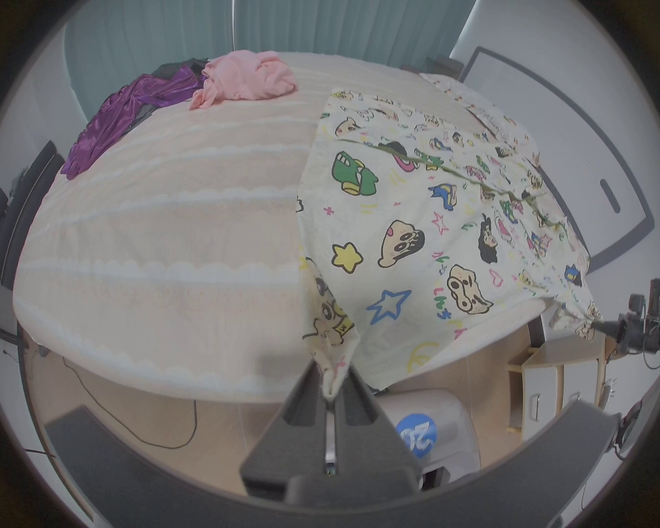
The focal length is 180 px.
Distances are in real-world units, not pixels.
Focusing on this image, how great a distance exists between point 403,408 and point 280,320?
0.305 m

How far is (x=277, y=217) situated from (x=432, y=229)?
0.131 m

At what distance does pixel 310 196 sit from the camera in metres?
0.144

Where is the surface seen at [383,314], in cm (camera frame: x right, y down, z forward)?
(3.5, 3.3, 10.9)

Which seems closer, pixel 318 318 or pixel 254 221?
pixel 318 318

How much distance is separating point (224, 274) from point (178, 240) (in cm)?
5.7

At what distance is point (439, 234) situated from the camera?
0.140 metres

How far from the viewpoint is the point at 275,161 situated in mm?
167

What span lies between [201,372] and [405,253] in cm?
16.4

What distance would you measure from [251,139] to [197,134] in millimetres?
93

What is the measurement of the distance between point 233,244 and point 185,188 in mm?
94

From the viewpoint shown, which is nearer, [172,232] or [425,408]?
[172,232]

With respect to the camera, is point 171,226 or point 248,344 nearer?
point 248,344

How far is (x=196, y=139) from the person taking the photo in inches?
6.91

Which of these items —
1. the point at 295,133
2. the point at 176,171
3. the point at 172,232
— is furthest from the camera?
the point at 295,133

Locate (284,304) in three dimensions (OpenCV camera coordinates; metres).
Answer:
(-0.029, 0.027, 0.113)

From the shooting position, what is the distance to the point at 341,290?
0.113 meters

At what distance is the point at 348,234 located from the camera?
0.424ft

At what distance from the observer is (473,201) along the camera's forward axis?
18.2cm

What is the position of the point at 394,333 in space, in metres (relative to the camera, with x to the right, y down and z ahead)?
(0.042, 0.045, 0.107)

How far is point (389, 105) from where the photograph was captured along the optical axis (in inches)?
10.93

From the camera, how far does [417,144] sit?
0.710ft

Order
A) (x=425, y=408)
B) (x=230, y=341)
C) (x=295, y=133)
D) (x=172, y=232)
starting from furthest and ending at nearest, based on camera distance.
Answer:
(x=425, y=408)
(x=295, y=133)
(x=172, y=232)
(x=230, y=341)
